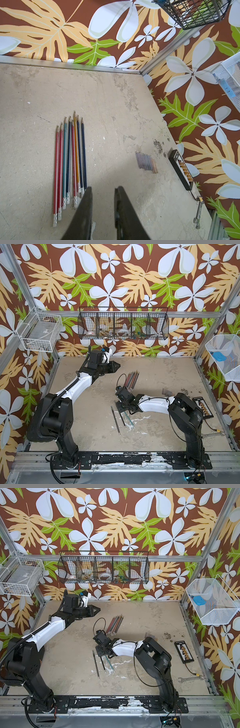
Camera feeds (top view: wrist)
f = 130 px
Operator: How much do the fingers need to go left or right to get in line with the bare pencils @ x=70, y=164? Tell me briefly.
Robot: Laterally, the bare pencils @ x=70, y=164 lies away from the gripper tips by 77mm to the left.
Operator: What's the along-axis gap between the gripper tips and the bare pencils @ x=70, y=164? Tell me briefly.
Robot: Along the tool axis, the bare pencils @ x=70, y=164 sits beyond the tool tip by 165mm.
